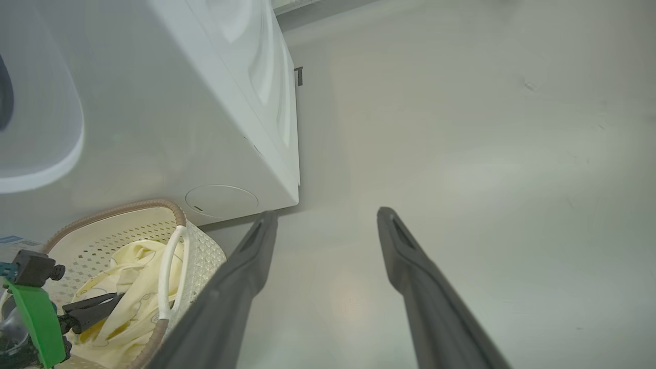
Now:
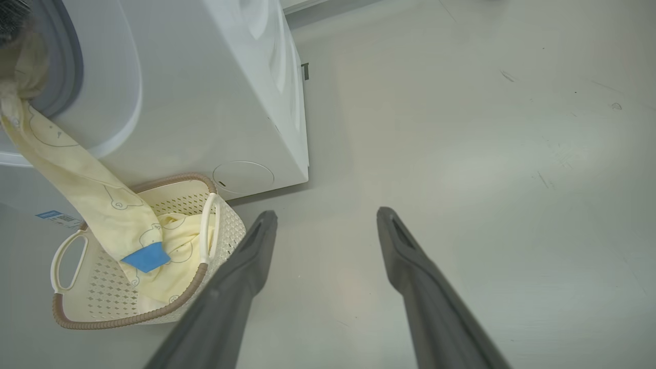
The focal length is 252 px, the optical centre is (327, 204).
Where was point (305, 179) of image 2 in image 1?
[295, 202]
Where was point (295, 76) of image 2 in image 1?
[286, 82]
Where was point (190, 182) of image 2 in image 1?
[155, 210]
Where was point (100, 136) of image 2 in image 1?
[49, 156]
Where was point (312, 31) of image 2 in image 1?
[307, 37]
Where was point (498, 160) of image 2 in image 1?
[516, 179]
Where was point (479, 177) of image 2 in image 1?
[496, 199]
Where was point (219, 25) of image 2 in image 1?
[170, 21]
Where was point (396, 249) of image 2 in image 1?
on the gripper
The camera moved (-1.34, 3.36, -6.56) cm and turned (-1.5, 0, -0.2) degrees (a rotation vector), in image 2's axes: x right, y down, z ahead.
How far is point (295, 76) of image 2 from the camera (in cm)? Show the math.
Match in image 1: (286, 82)
Lens distortion: small
Corrected for the turn = (286, 82) rotated by (1.5, 0, 0.2) degrees = (286, 74)
Shift in x = 286 − 295 = -9 px, too small to triangulate
Estimated depth ≈ 60.7 cm
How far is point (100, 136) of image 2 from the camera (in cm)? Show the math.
Match in image 1: (49, 156)
Lens distortion: too large to triangulate
Estimated depth ≈ 37.6 cm
